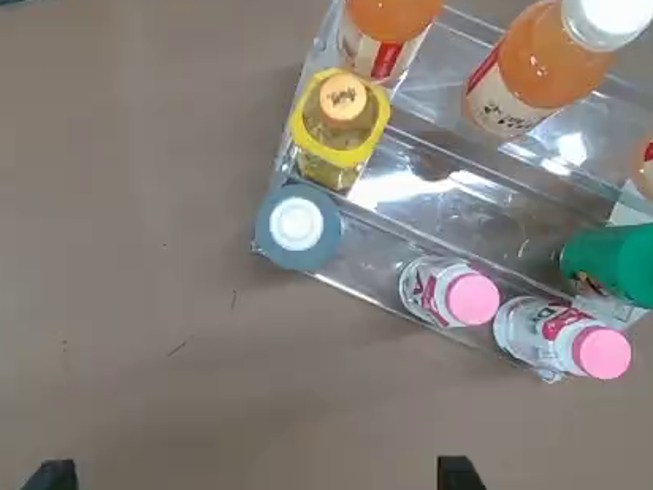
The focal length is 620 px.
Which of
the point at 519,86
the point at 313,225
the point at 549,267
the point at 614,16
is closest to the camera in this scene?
the point at 614,16

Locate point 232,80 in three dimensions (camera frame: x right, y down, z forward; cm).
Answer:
(-10.5, -18.3, 67.7)

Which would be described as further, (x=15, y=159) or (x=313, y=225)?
(x=15, y=159)

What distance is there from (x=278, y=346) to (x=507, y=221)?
274mm

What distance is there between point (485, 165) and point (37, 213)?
481 mm

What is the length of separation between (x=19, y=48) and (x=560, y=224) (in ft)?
2.00

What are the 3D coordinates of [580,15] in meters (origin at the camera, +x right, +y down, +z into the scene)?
(0.121, -0.109, 0.296)

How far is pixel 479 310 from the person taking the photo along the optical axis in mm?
476

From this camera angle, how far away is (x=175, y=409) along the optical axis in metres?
0.67

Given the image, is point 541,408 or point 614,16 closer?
point 614,16

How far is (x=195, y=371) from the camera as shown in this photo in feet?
2.20

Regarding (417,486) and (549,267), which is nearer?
(549,267)

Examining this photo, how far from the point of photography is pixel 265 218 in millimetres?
472

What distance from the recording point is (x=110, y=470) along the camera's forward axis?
2.188 feet

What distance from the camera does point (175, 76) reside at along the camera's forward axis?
67.6 cm

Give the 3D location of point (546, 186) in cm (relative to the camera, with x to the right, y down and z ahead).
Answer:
(19.5, -5.2, 55.7)

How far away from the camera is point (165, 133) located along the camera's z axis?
2.213 ft

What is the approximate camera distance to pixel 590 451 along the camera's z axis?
0.68 meters

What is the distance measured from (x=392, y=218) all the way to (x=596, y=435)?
13.24 inches

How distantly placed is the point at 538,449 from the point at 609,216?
272 millimetres

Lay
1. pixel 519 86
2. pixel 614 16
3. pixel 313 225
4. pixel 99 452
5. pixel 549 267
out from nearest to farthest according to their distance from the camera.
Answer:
pixel 614 16, pixel 519 86, pixel 313 225, pixel 549 267, pixel 99 452

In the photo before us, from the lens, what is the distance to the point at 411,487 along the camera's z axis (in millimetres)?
672

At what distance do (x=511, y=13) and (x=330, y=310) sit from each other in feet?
1.25
